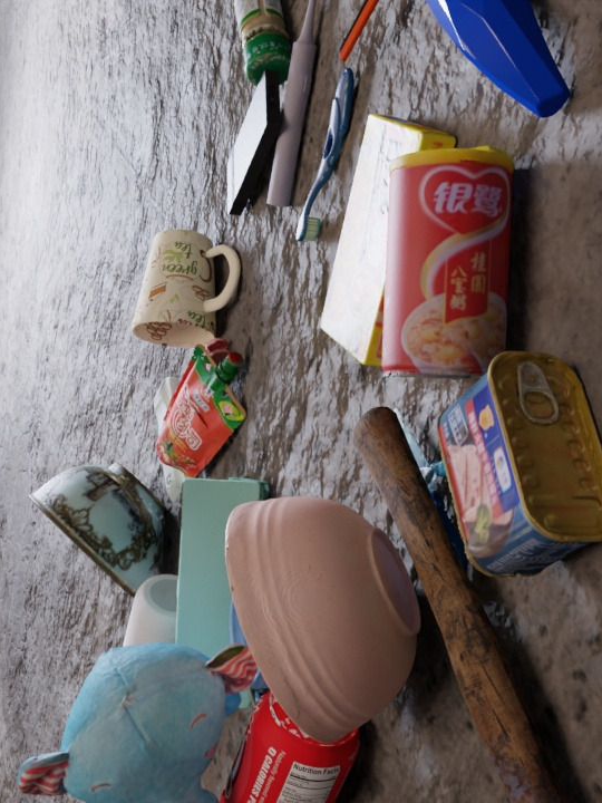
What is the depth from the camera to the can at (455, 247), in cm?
56.4
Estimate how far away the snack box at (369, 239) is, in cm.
67.2
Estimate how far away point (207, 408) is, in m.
0.935
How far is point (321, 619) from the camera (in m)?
0.578
